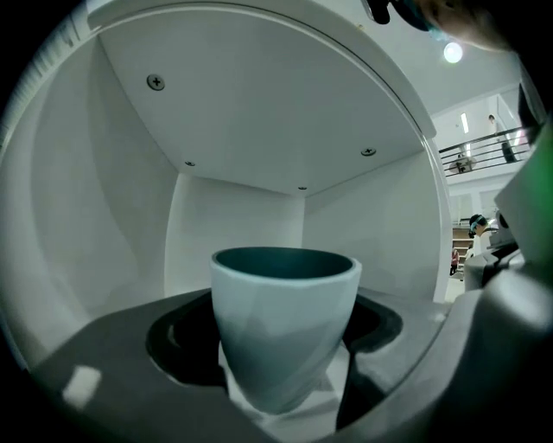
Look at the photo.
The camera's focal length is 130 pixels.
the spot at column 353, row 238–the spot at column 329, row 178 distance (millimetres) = 87
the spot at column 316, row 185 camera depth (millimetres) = 200
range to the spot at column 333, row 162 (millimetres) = 131
